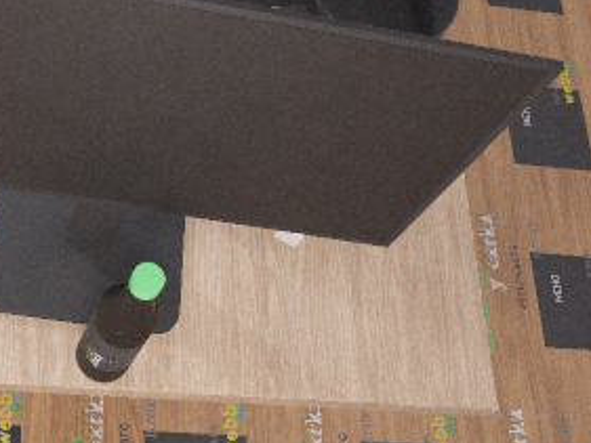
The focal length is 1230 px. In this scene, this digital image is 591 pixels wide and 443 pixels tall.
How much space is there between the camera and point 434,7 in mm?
1584

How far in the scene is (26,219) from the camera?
133.7 cm

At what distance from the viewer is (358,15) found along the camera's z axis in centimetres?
160.5

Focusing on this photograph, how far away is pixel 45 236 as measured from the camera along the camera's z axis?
4.384 ft

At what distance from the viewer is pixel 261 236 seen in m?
1.43

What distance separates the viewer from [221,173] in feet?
3.83

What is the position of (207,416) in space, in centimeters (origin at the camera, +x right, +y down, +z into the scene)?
(-14.4, 31.4, 200.7)

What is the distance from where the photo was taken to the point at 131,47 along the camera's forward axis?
3.182 ft

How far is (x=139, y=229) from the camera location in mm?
1376

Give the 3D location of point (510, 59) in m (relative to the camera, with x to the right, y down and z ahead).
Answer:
(0.168, -0.128, 0.986)

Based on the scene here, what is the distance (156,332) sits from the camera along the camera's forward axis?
1337mm
